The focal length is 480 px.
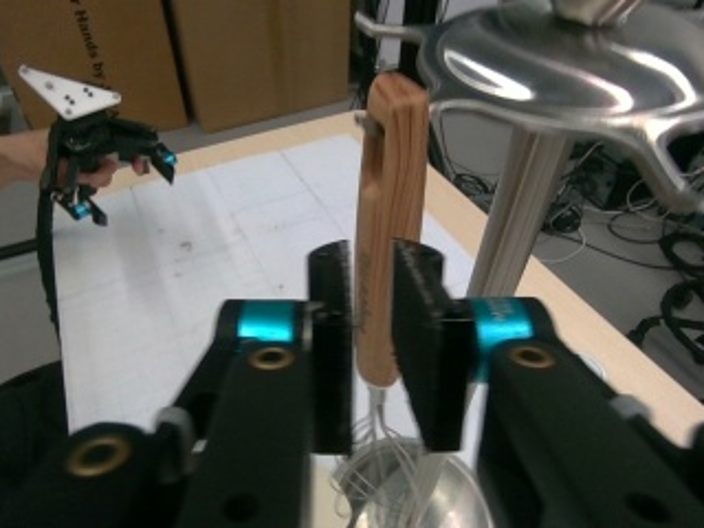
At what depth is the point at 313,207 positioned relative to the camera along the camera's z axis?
0.70 meters

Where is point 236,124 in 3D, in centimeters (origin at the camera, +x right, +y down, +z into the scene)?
(-52.2, -63.0, 211.9)

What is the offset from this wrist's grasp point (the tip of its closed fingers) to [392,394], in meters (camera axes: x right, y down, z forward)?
(0.039, 0.127, 0.379)

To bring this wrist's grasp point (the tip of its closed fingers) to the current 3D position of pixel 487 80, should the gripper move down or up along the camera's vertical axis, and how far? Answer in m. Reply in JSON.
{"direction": "up", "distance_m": 0.051}

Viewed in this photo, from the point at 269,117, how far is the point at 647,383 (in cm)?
196.5

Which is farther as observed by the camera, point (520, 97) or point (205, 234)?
point (205, 234)

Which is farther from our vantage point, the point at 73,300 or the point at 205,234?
the point at 205,234

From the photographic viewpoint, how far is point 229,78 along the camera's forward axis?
6.465ft

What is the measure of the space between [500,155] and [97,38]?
163.5 centimetres

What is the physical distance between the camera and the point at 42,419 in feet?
1.80

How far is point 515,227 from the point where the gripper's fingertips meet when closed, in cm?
8.3

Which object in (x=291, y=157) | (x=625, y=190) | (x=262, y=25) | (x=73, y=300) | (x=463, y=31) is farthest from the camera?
(x=262, y=25)

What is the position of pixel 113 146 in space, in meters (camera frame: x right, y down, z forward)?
(-0.270, -0.133, 0.522)

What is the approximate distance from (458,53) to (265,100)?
214.5 centimetres

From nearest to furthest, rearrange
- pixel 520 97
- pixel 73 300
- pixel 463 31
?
pixel 520 97, pixel 463 31, pixel 73 300

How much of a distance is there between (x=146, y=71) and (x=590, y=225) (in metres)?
1.79

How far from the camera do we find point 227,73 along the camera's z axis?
1951 mm

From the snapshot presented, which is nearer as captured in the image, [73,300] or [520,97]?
[520,97]

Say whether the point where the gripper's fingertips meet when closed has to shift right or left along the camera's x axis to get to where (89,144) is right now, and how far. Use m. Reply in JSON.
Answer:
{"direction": "left", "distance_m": 0.286}

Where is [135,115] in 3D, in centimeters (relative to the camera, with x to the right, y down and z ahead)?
(-92.4, -63.4, 197.2)

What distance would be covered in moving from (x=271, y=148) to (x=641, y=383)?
2.098 feet

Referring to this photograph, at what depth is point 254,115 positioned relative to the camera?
2.13 m

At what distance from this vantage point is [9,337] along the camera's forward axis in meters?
1.27

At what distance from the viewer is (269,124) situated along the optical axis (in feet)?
7.06

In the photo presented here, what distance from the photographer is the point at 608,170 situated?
5.462 ft

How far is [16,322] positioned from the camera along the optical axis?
1309 mm

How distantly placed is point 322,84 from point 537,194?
2231mm
